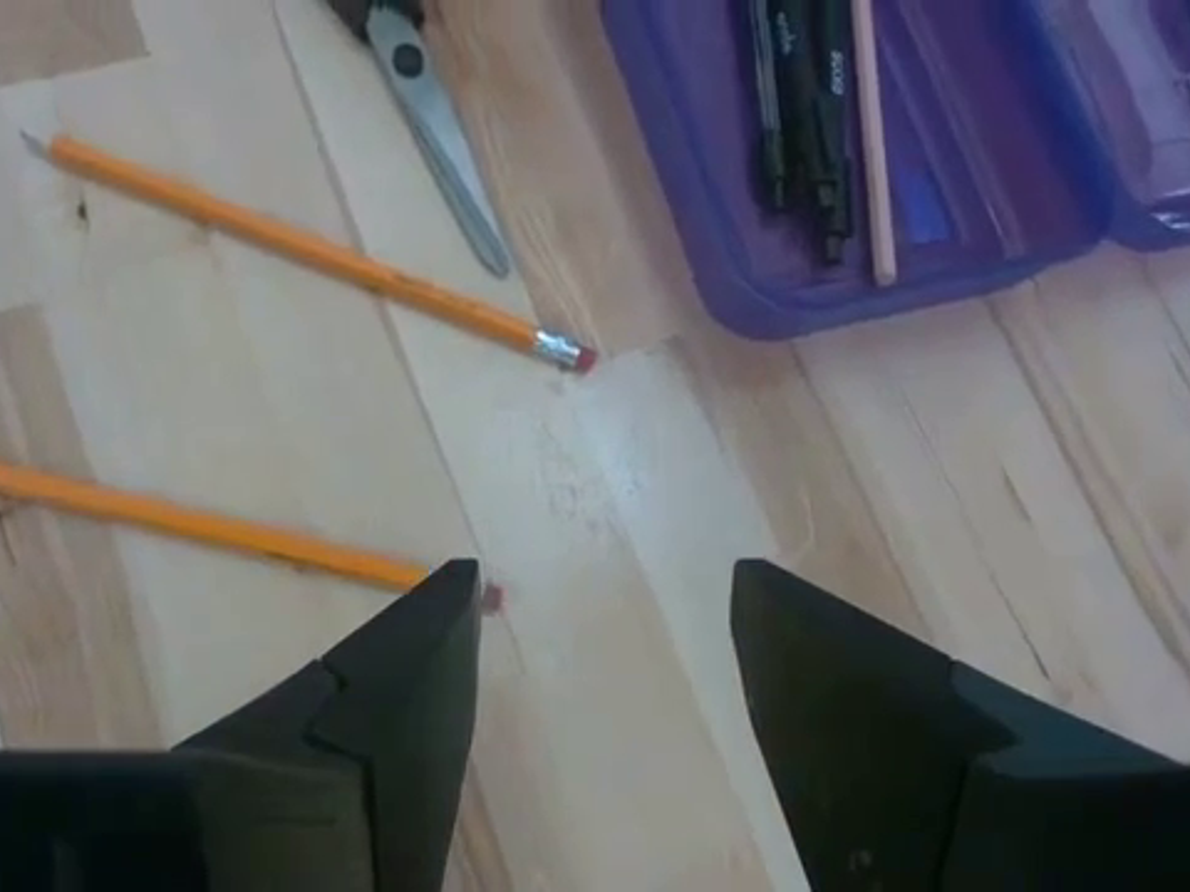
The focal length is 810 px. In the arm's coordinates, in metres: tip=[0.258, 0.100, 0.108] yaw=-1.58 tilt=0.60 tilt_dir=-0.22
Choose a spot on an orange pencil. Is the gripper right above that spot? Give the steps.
Orange pencil: pixel (162, 189)
Going straight down, the gripper lands at: (504, 615)
Offset right in the picture: about -0.107 m
Offset up in the picture: about 0.127 m
Picture right, in the arm's axes = (cos(yaw), sin(yaw)) = (cos(-1.58), sin(-1.58)) = (-0.009, -1.000)
Picture up, in the arm's axes = (-sin(yaw), cos(yaw)) = (1.000, -0.009)
Move = offset right * picture right + offset up * picture up = -0.107 * (-0.009, -1.000) + 0.127 * (1.000, -0.009) = (0.128, 0.106) m
Goal = tip + move = (0.258, 0.100) + (0.128, 0.106) = (0.386, 0.206) m
Distance to move = sqrt(0.128^2 + 0.106^2) = 0.166 m
Lined up (within 0.02 m)? 0.166 >= 0.02, so no
